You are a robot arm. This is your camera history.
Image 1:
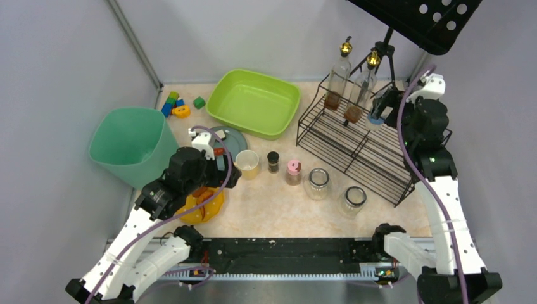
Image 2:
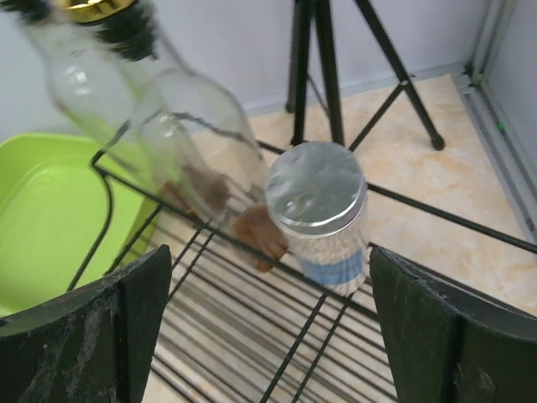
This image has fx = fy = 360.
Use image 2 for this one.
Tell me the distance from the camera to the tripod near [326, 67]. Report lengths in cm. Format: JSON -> {"answer_cm": 39.0}
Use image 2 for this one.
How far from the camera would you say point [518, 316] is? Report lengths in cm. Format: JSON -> {"answer_cm": 8.0}
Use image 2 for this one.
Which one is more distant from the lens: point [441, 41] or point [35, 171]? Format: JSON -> {"answer": "point [35, 171]"}
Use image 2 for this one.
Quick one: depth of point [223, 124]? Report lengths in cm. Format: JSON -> {"answer_cm": 20.4}
